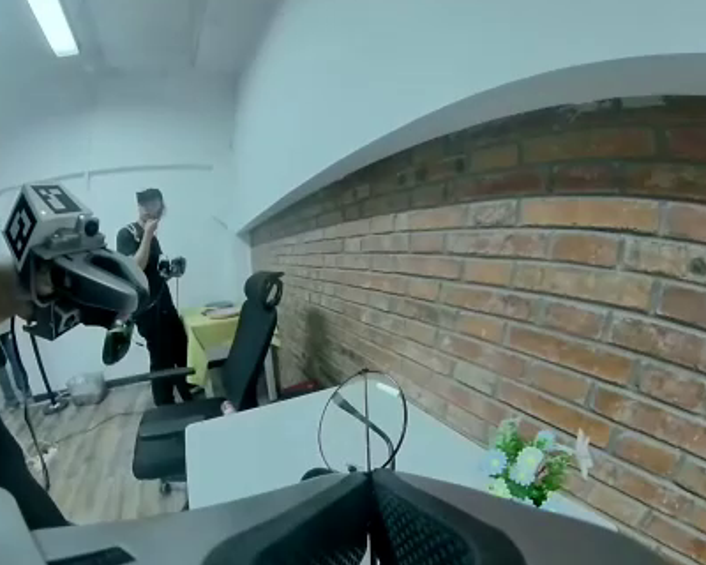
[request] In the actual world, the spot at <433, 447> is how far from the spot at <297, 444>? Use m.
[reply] 0.321
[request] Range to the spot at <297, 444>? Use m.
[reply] 0.537
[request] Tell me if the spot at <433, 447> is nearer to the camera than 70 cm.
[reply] Yes
